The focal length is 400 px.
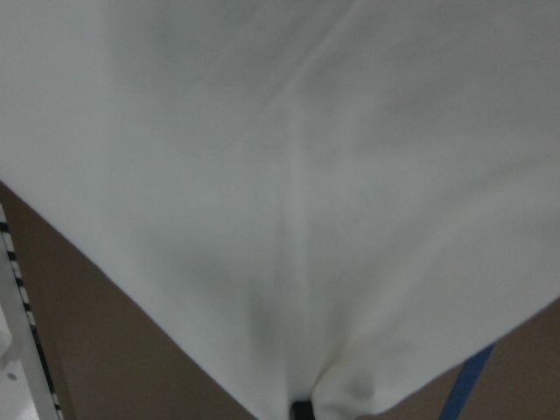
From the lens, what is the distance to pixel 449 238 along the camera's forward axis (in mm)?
188

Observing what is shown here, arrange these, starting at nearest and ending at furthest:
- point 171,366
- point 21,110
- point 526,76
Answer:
point 526,76 < point 21,110 < point 171,366

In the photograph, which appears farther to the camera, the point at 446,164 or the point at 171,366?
the point at 171,366

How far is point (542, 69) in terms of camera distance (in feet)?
0.521

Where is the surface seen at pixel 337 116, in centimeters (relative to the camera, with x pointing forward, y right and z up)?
(17.6, 2.4, 4.0)

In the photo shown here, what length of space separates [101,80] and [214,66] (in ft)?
0.169

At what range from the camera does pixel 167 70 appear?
174mm

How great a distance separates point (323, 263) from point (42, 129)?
0.483ft

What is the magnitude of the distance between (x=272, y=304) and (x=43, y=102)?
5.54 inches

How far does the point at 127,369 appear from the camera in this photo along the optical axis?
268 mm

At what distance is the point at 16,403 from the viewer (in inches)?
11.59

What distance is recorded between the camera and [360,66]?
0.166 metres

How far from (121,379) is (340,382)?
17.2 centimetres

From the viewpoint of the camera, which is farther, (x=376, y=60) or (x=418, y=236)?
(x=418, y=236)

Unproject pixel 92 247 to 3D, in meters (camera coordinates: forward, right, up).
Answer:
(0.207, -0.097, -0.020)

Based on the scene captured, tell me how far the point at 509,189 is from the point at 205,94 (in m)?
0.140

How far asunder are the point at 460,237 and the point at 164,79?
0.151 meters

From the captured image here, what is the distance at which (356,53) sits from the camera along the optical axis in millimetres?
164

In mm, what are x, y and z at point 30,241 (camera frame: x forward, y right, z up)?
(230, -143, -19)

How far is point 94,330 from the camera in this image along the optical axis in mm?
256

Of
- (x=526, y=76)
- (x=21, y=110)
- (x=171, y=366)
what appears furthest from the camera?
(x=171, y=366)

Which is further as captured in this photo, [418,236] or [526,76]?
[418,236]

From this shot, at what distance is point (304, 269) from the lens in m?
0.191
